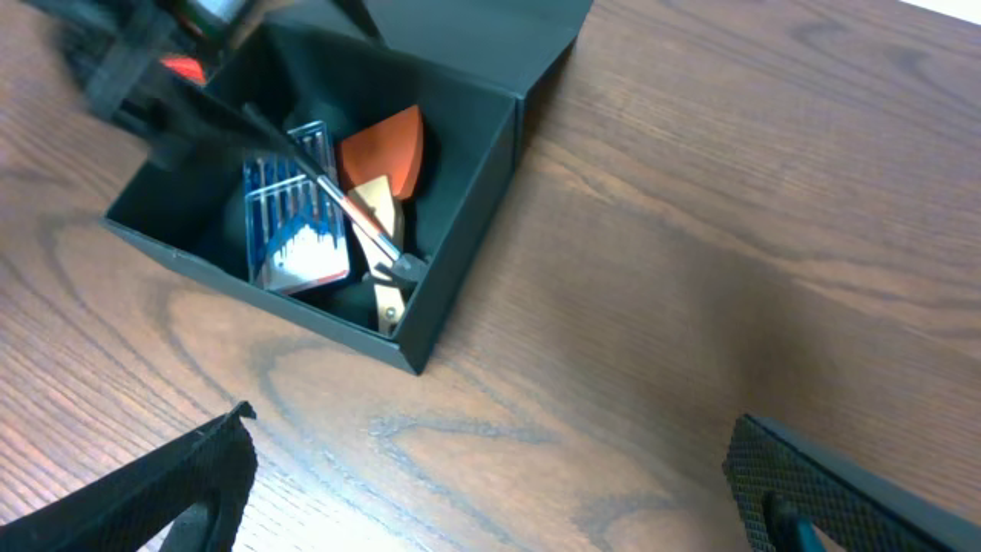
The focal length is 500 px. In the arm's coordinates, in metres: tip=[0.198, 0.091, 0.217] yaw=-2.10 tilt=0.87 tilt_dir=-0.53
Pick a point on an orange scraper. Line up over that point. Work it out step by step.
Orange scraper: at (379, 152)
Going straight down, the gripper lands at: (487, 493)
Offset right in the image: about -0.079 m
Offset up in the image: about 0.227 m
Image right, in the arm's axes = (cos(yaw), sin(yaw)) = (cos(-2.10), sin(-2.10)) = (-0.505, -0.863)
Image up, in the arm's axes = (-sin(yaw), cos(yaw)) = (0.863, -0.505)
Move = offset right * image right + offset up * image up = -0.079 * (-0.505, -0.863) + 0.227 * (0.863, -0.505) = (0.236, -0.046) m
New position = tip + move = (0.198, 0.091) + (0.236, -0.046) = (0.434, 0.045) m
Length of the move = sqrt(0.236^2 + (-0.046)^2) = 0.240 m
Lined up before the move (within 0.02 m)? 0.240 >= 0.02, so no
